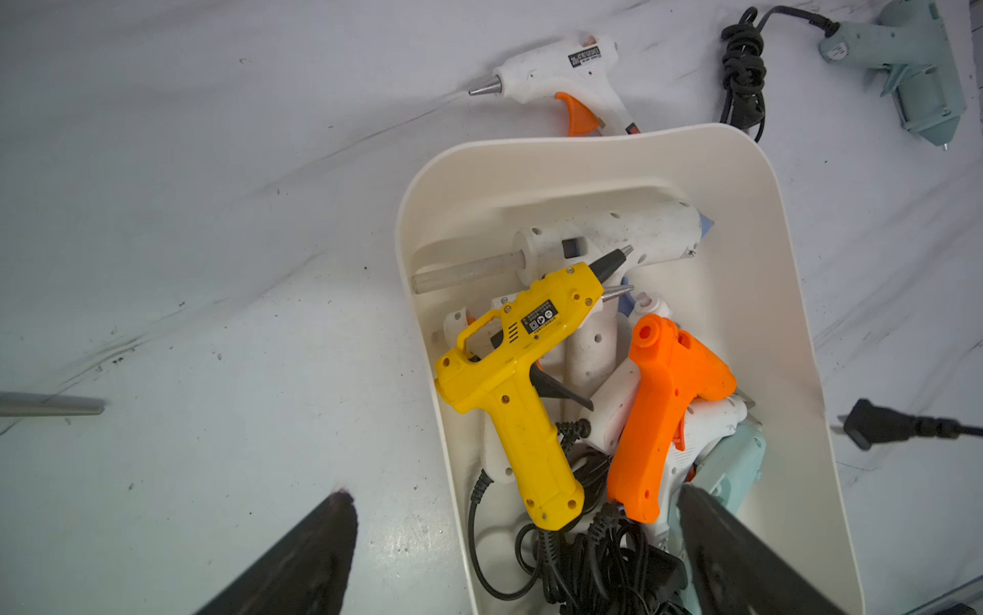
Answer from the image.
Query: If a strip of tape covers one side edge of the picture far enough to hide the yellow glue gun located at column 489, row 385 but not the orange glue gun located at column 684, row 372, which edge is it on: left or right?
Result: left
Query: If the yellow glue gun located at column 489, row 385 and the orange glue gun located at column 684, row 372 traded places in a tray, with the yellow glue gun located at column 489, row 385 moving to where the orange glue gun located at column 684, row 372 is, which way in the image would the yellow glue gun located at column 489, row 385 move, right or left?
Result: right
